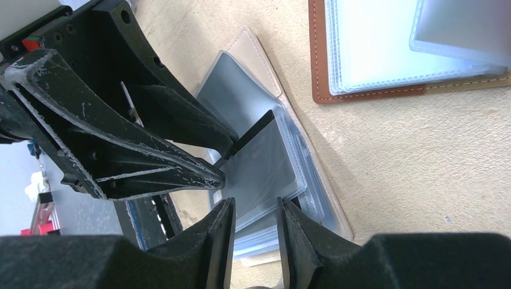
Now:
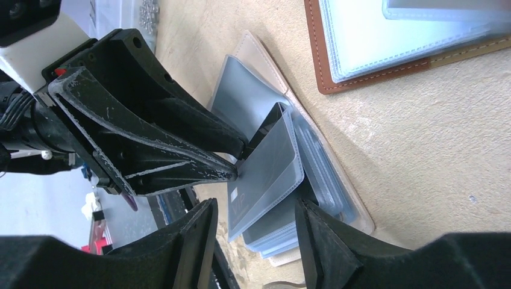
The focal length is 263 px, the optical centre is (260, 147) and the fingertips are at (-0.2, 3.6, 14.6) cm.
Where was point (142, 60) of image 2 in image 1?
[130, 38]
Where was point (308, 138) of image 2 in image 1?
[297, 144]
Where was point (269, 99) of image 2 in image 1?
[261, 100]
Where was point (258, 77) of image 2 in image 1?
[252, 78]
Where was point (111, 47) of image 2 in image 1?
[93, 19]
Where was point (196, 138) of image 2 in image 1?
[178, 130]
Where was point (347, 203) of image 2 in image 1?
[329, 212]
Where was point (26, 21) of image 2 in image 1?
out of view
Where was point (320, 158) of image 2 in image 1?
[307, 166]
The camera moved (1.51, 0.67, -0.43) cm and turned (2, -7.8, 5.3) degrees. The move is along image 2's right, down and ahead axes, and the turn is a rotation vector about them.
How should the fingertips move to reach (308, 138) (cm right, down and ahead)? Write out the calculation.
In image 1: (297, 144)
Lens distortion: small
Without the rotation = (297, 144) rotated by (-2, 7.8, -5.3) degrees = (334, 148)
Parallax in x = 334 − 308 = 26 px
Pixels from centre = 334 − 260 = 74 px
Depth = (focal length × move right − pixels from centre × move ahead) / parallax = (263 × 1.51 − 74 × (-0.43)) / 26 = (397.13 − (-31.82)) / 26 = 428.95 / 26 = 16.5 cm
Right of the camera = (x − centre x) × depth / focal length = (308 − 260) × 16.5 / 263 = 3.0 cm
Down from the camera = (y − centre y) × depth / focal length = (138 − 147) × 16.5 / 263 = -0.6 cm
Offset = (right, down, depth) − fingertips = (3.0, -0.6, 16.5) − (-0.2, 3.6, 14.6) = (3.2, -4.2, 1.9) cm
Between the fingers? no
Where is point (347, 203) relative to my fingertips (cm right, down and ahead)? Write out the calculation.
In image 1: (329, 212)
Lens distortion: small
Without the rotation = (329, 212) rotated by (-2, 7.8, -5.3) degrees = (376, 216)
Parallax in x = 376 − 347 = 29 px
Pixels from centre = 376 − 260 = 116 px
Depth = (focal length × move right − pixels from centre × move ahead) / parallax = (263 × 1.51 − 116 × (-0.43)) / 29 = (397.13 − (-49.88)) / 29 = 447.01 / 29 = 15.4 cm
Right of the camera = (x − centre x) × depth / focal length = (347 − 260) × 15.4 / 263 = 5.1 cm
Down from the camera = (y − centre y) × depth / focal length = (203 − 147) × 15.4 / 263 = 3.3 cm
Offset = (right, down, depth) − fingertips = (5.1, 3.3, 15.4) − (-0.2, 3.6, 14.6) = (5.3, -0.3, 0.8) cm
Between the fingers? no
